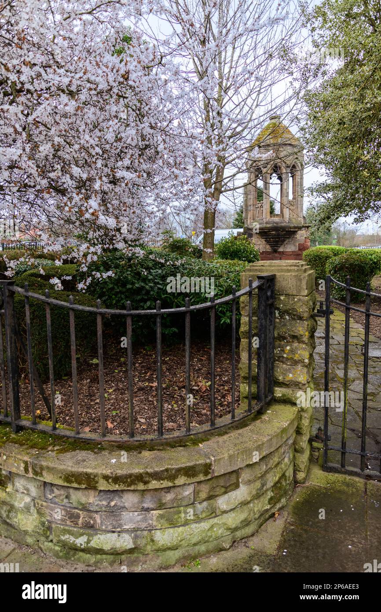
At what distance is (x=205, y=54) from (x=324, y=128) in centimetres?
531

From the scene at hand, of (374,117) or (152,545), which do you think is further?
(374,117)

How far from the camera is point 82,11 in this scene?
338 cm

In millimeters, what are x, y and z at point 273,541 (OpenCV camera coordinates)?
(518, 1471, 2338)

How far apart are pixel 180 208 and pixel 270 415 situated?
303 centimetres

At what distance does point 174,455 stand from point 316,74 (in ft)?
30.7

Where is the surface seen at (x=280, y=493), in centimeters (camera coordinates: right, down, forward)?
(63, 132, 265)

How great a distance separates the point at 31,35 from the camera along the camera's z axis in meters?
3.24

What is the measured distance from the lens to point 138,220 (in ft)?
15.0

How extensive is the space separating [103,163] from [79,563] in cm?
323

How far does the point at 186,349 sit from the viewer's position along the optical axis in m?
2.24

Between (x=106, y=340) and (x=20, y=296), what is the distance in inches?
53.9

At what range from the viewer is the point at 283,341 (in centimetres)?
284

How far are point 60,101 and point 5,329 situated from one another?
204 centimetres

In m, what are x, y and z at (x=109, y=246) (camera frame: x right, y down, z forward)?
(-0.97, -0.71, 4.47)

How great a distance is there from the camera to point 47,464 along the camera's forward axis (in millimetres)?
2121

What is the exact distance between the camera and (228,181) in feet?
26.3

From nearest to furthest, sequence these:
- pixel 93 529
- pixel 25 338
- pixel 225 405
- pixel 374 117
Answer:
pixel 93 529, pixel 225 405, pixel 25 338, pixel 374 117

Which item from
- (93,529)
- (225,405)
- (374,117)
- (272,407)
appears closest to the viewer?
(93,529)

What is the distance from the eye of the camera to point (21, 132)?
125 inches

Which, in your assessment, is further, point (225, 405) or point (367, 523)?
point (225, 405)

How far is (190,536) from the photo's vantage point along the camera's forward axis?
2.20 meters

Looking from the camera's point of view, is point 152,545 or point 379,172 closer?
point 152,545
